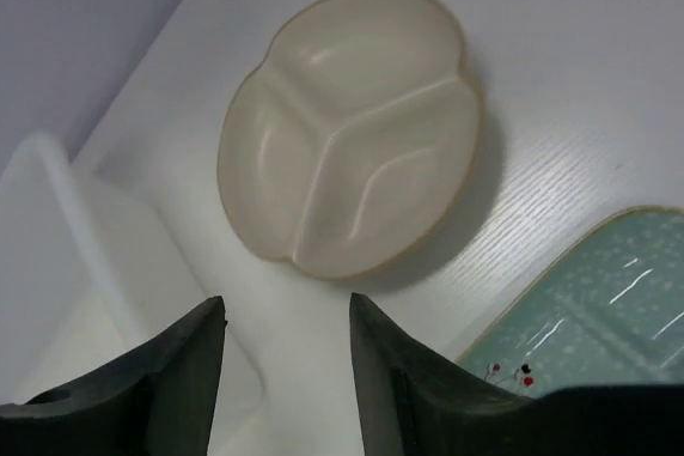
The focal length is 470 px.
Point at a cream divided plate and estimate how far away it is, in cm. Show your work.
Position in the image: (352, 129)
Edge pixels: (266, 258), (443, 5)
Apparent span = √((443 − 266)² + (258 − 5)²) = 309 px
Actual span ≈ 20.5 cm
Distance from the camera = focal length × actual span / apparent span = 470 × 20.5 / 309 = 31.2 cm
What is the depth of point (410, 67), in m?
0.32
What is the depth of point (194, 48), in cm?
49.5
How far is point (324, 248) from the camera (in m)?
0.34
